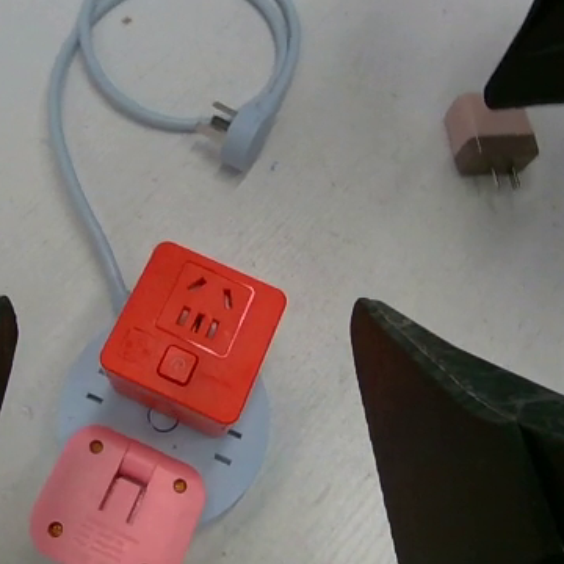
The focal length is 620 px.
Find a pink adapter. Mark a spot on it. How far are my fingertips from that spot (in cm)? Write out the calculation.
Where the fingertips would meet: pixel (180, 313), depth ≈ 14.9 cm
Pink adapter: pixel (118, 511), depth ≈ 25.4 cm
Forward = object depth - fingertip depth = 25.4 - 14.9 = 10.5 cm
Right of the fingertips ≈ -3.0 cm
Down from the fingertips ≈ 9.4 cm
Total distance = √(forward² + right² + down²) = √(10.5² + (-3.0)² + 9.4²) = 14.4 cm
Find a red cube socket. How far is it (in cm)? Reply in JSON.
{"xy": [191, 334], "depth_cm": 24.2}
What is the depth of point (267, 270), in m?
0.35
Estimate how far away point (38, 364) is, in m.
0.32
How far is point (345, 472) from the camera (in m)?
0.31
